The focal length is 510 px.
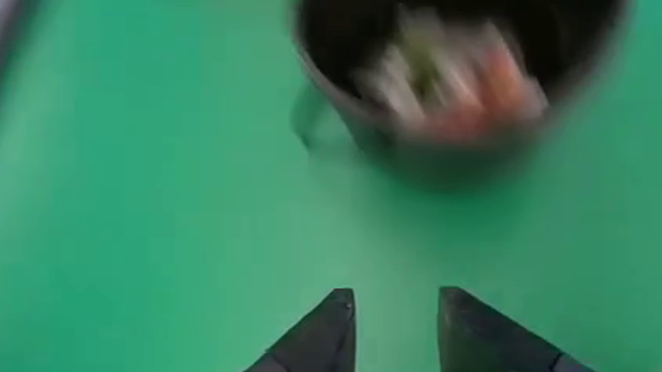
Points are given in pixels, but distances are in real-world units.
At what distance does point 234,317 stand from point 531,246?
0.214 m

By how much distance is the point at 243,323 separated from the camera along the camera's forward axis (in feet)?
1.177

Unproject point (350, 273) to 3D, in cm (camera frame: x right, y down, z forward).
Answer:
(1.4, 6.2, 35.8)

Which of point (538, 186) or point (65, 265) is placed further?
point (65, 265)

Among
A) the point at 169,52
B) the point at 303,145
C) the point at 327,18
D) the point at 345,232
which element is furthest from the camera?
the point at 169,52

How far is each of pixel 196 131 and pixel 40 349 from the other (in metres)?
0.206

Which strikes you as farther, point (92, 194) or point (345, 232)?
point (92, 194)

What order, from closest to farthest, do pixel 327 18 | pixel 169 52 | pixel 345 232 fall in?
pixel 327 18
pixel 345 232
pixel 169 52

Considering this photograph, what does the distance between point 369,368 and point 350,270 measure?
68 millimetres

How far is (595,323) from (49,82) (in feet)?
1.561

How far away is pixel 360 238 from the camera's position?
14.36 inches

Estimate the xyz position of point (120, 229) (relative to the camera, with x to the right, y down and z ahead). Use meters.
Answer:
(-0.166, 0.034, 0.400)

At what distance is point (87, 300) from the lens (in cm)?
38.5

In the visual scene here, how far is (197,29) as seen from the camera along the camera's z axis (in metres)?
0.448

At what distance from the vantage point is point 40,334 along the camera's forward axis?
0.382 m

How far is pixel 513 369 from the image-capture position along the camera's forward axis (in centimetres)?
6.6

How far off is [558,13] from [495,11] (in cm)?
6.4

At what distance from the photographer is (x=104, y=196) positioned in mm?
411

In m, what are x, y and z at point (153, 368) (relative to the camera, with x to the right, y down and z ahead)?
(-0.128, 0.132, 0.359)

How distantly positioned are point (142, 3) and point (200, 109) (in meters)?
0.126

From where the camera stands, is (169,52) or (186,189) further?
(169,52)

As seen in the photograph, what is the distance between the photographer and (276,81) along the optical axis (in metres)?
0.418

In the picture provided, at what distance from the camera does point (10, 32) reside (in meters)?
0.482
